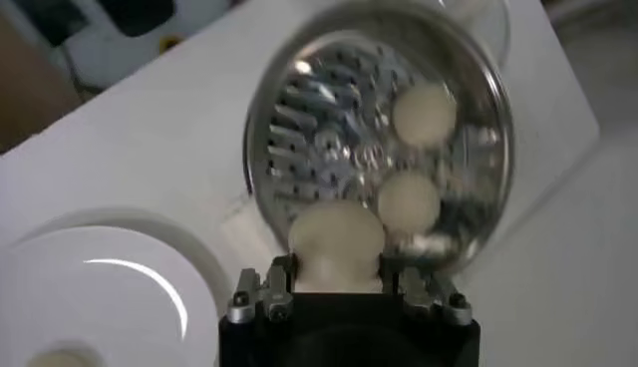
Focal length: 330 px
Find which of the spot at (280, 192) and the spot at (99, 337) lies farther from the camera. Answer: the spot at (99, 337)
How far is the spot at (469, 73) from where the picture was taken, in cm? Answer: 37.1cm
What is the depth value of the spot at (1, 165), in cm? Answer: 40.7cm
What's the distance from my viewpoint to the spot at (178, 282), in cm? Answer: 45.8cm
Which of the spot at (21, 336) or the spot at (368, 19) is the shorter distance from the camera? Answer: the spot at (368, 19)
